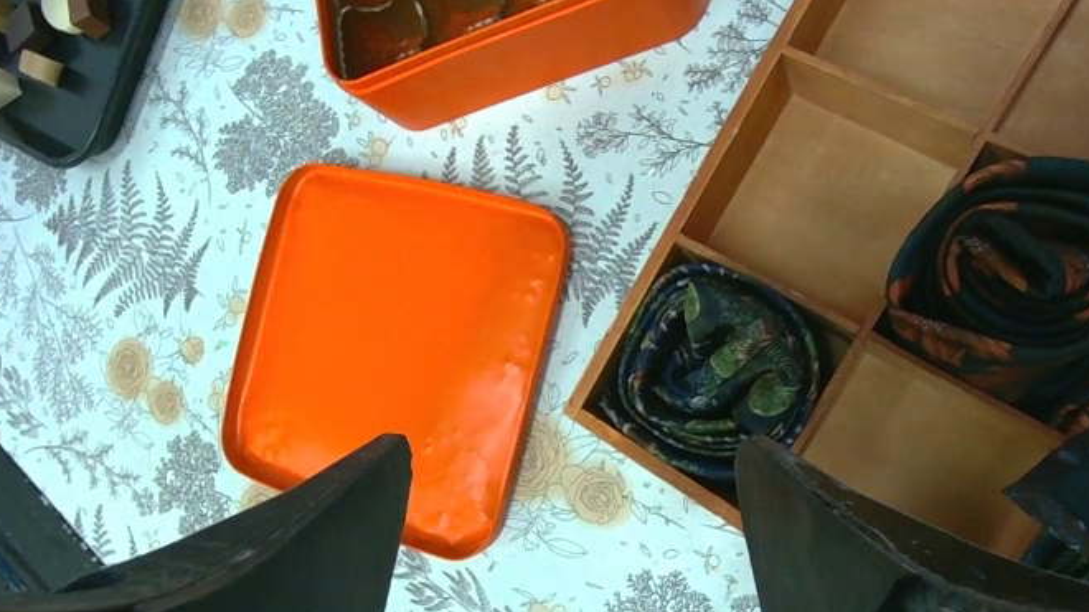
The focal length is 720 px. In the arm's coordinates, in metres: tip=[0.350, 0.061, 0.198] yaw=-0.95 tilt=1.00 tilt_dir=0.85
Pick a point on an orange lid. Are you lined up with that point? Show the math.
Orange lid: at (411, 268)
Spot straight below the gripper: (693, 438)
Offset right in the picture ~ -0.163 m
Offset up in the picture ~ 0.092 m
Picture right, in the arm's axes = (cos(yaw), sin(yaw)) = (cos(-0.95), sin(-0.95)) = (0.582, -0.813)
Picture up, in the arm's axes = (-sin(yaw), cos(yaw)) = (0.813, 0.582)
Move = offset right * picture right + offset up * picture up = -0.163 * (0.582, -0.813) + 0.092 * (0.813, 0.582) = (-0.020, 0.186) m
Goal = tip + move = (0.350, 0.061) + (-0.020, 0.186) = (0.330, 0.247) m
Length of the move = sqrt((-0.020)**2 + 0.186**2) = 0.187 m
Lined up (within 0.02 m)? 0.187 >= 0.02, so no
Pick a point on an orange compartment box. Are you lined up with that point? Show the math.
Orange compartment box: at (634, 9)
Spot straight below the gripper: (693, 438)
Offset right in the picture ~ -0.026 m
Offset up in the picture ~ 0.191 m
Picture right, in the arm's axes = (cos(yaw), sin(yaw)) = (cos(-0.95), sin(-0.95)) = (0.582, -0.813)
Picture up, in the arm's axes = (-sin(yaw), cos(yaw)) = (0.813, 0.582)
Move = offset right * picture right + offset up * picture up = -0.026 * (0.582, -0.813) + 0.191 * (0.813, 0.582) = (0.140, 0.132) m
Goal = tip + move = (0.350, 0.061) + (0.140, 0.132) = (0.490, 0.193) m
Length of the move = sqrt(0.140**2 + 0.132**2) = 0.192 m
Lined up (within 0.02 m)? 0.192 >= 0.02, so no
